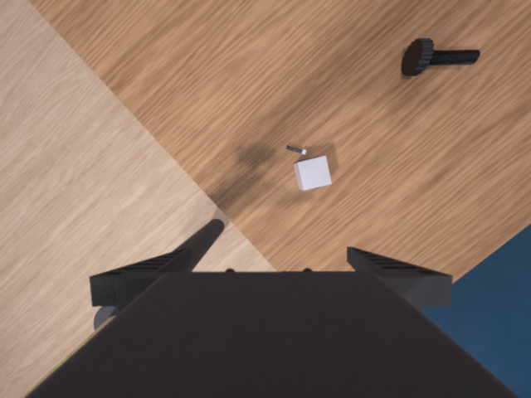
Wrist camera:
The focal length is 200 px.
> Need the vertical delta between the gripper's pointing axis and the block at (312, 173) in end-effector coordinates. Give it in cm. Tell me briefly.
Looks like 6.2 centimeters up.
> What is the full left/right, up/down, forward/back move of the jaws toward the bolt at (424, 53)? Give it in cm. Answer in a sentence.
Shift 22.5 centimeters to the right, 23.5 centimeters up and 17.2 centimeters forward.
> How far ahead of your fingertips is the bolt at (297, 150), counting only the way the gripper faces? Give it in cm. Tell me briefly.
20.8 centimeters in the pointing direction.
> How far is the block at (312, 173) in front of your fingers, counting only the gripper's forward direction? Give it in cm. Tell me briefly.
17.4 centimeters in the pointing direction.
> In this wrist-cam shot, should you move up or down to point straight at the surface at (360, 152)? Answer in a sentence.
Camera frame says up.
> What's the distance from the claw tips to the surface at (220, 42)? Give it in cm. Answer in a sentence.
The fingertips are 36.0 centimeters from the surface at (220, 42).
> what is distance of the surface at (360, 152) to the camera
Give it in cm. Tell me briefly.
Close to 34.7 centimeters.
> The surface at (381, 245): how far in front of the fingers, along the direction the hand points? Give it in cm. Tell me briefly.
22.2 centimeters in the pointing direction.
